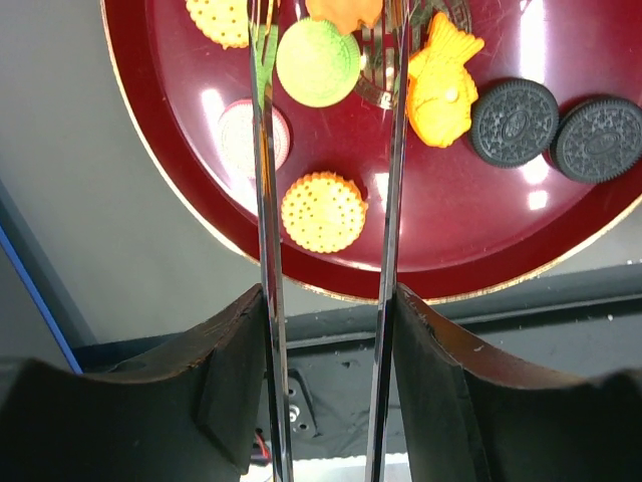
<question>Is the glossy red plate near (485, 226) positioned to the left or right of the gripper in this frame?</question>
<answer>right</answer>
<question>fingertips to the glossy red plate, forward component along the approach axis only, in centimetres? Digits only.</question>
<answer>8.5</answer>
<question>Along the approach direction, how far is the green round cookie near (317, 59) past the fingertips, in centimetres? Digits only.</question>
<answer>12.4</answer>
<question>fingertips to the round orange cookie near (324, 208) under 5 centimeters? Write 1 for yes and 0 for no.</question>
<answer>0</answer>
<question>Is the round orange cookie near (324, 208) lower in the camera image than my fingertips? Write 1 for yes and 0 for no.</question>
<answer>0</answer>
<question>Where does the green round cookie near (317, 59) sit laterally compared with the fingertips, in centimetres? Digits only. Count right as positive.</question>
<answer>-0.7</answer>
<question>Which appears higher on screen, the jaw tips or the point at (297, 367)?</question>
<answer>the jaw tips</answer>
